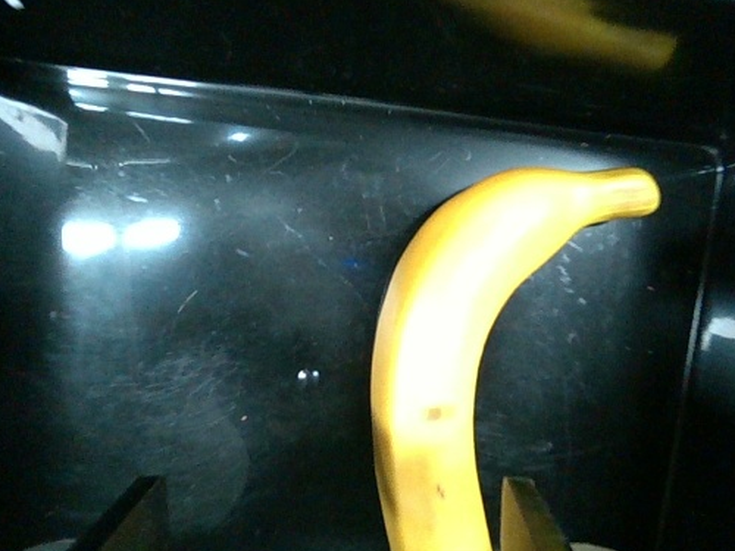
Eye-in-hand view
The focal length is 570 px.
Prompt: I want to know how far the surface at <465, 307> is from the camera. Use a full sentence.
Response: Seen from the camera, the surface at <465, 307> lies at a depth of 0.184 m.

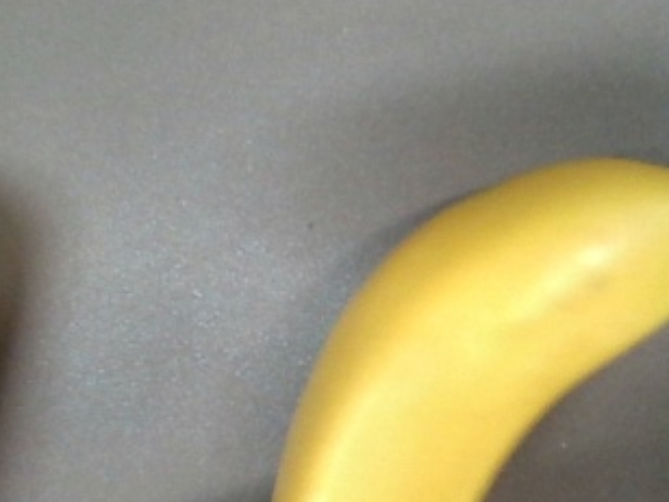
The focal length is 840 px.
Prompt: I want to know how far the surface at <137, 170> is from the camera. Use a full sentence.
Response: Seen from the camera, the surface at <137, 170> lies at a depth of 0.181 m.

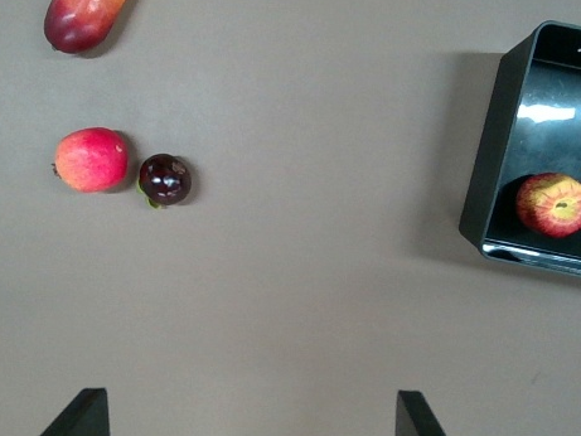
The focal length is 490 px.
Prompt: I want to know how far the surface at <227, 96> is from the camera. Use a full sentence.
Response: Seen from the camera, the surface at <227, 96> lies at a depth of 0.591 m.

